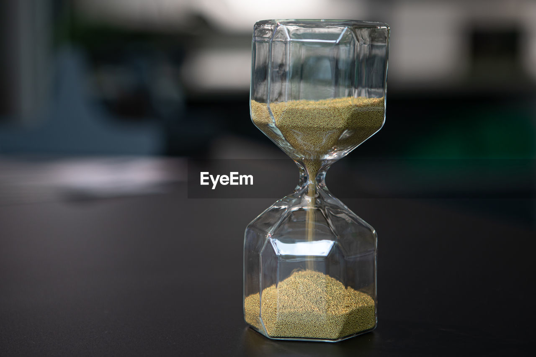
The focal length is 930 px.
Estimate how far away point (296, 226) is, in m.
0.466
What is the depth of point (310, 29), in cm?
44.6
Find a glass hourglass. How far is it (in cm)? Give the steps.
Location: (315, 135)
Edges: (307, 339), (321, 20)
Size in the image = √((321 − 307)² + (339 − 20)²) = 319 px
Physical size ≈ 15.8 cm
Distance = focal length × physical size / size in the image = 930 × 15.8 / 319 = 46.1 cm
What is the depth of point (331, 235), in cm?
46.4
